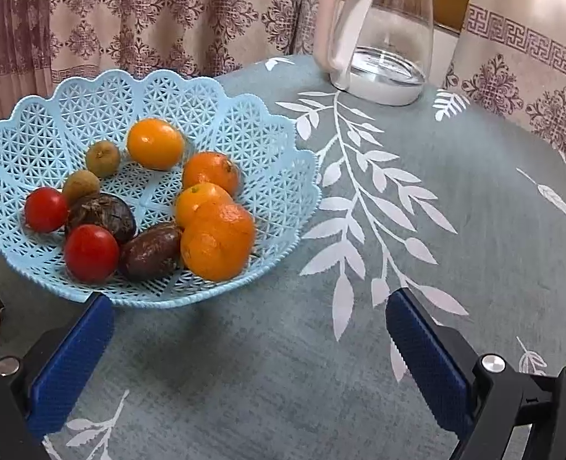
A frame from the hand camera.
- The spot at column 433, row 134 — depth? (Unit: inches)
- 15.0 in
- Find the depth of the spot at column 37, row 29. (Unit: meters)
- 0.874 m
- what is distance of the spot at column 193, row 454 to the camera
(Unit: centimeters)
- 12.6 cm
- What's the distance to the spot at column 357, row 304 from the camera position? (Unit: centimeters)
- 20.1 cm
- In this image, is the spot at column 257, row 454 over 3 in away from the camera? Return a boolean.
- True
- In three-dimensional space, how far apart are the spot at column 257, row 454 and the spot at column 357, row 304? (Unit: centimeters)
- 10.6 cm
